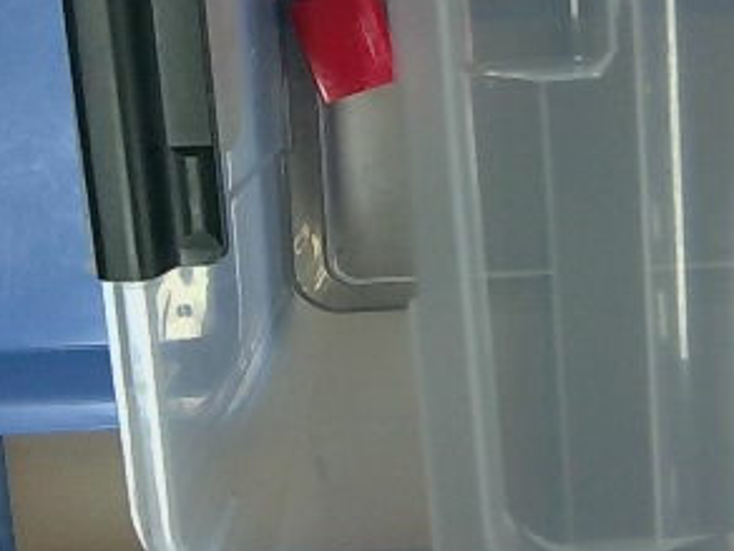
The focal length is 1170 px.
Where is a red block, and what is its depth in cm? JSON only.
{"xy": [338, 13], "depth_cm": 40.6}
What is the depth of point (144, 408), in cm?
30.3
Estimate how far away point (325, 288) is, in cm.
46.5
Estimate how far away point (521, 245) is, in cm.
46.2
